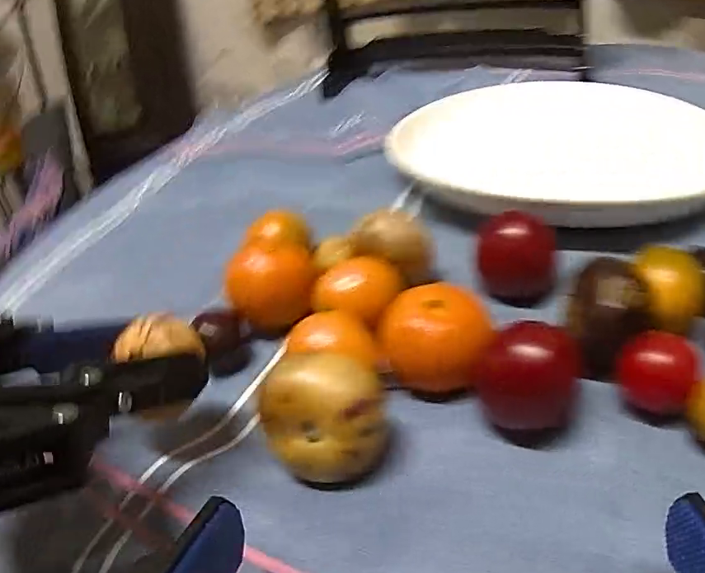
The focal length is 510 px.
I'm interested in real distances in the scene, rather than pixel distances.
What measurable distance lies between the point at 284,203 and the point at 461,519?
0.949ft

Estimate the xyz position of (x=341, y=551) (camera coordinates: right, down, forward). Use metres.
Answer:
(-0.006, 0.082, 0.143)

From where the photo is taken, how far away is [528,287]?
216 millimetres

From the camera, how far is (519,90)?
42.2 cm

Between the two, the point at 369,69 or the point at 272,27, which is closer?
the point at 369,69

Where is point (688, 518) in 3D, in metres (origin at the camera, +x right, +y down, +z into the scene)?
(0.068, 0.047, 0.080)

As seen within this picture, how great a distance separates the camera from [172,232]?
399mm

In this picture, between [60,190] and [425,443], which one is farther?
[60,190]

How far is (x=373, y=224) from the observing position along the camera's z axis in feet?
0.779

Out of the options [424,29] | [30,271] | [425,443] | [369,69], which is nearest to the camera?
[425,443]

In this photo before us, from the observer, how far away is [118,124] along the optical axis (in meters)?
1.718

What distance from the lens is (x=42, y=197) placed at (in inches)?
71.61

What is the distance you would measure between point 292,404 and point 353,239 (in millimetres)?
105

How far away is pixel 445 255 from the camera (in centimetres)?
27.8

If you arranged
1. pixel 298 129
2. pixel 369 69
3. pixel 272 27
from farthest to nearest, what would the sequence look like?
pixel 272 27
pixel 369 69
pixel 298 129

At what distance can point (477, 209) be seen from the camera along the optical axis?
0.269m

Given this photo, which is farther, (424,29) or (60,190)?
(60,190)

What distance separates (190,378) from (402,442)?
80 millimetres

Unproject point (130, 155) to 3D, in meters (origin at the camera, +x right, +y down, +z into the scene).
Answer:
(-0.853, -0.508, 1.759)

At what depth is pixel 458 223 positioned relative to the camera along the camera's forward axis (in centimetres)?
30.4

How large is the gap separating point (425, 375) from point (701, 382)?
101mm

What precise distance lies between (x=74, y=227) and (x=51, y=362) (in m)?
0.361
